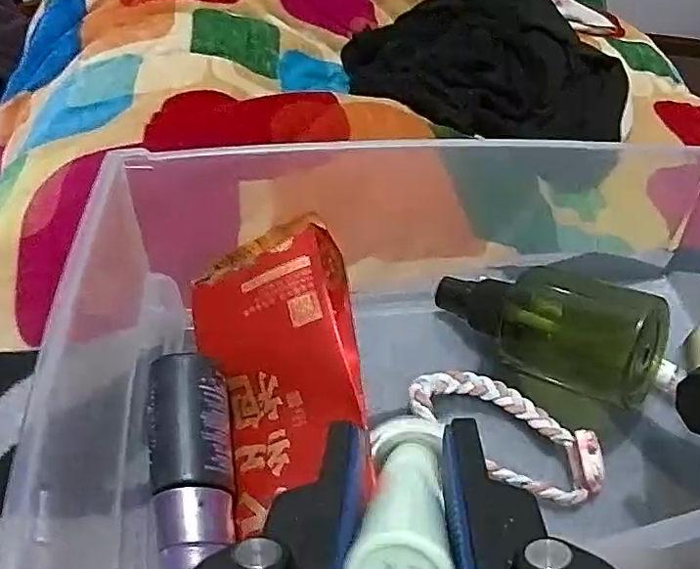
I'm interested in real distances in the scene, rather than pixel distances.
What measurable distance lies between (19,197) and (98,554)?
0.35 m

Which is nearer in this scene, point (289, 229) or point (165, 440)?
point (165, 440)

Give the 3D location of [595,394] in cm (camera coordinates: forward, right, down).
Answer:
(19.5, 8.5, 3.9)

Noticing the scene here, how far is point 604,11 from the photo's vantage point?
0.77 meters

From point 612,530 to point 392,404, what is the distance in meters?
0.09

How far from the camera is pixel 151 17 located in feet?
1.90

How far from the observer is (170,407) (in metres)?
0.17

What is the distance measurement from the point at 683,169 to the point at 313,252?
166 mm

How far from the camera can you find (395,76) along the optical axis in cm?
55.4

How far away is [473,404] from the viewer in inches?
8.49

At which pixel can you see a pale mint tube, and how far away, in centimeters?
(400, 533), 7.8 centimeters

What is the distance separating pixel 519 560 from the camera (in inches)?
2.85

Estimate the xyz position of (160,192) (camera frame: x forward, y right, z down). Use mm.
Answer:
(211, -70, -34)

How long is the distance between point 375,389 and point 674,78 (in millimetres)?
678

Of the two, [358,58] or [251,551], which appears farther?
[358,58]

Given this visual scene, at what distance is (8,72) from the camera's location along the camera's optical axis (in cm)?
66.6

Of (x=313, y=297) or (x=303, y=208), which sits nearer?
(x=313, y=297)

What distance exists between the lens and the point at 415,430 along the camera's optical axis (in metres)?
0.14
